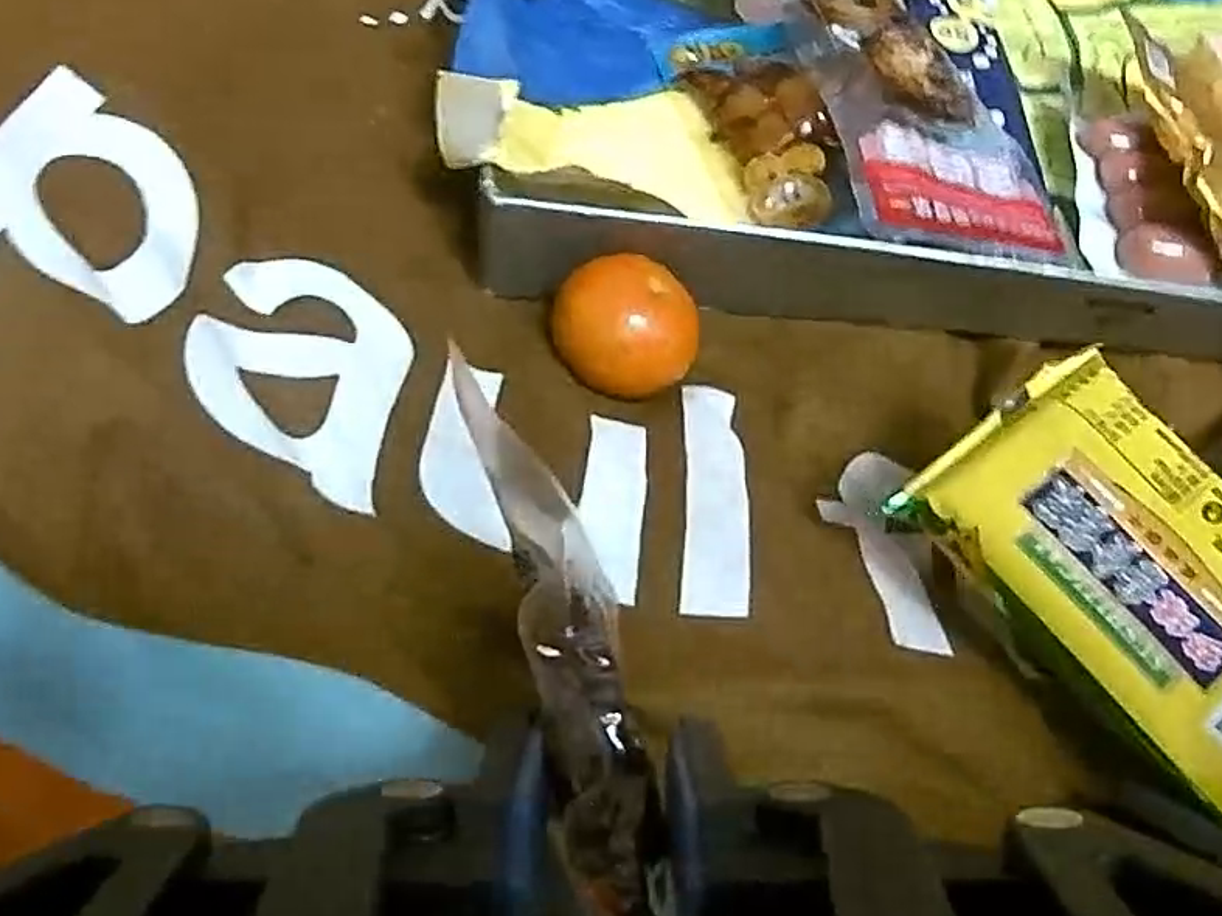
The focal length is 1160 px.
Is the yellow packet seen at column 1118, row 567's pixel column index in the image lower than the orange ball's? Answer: no
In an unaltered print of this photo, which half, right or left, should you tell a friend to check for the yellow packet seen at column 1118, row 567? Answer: right
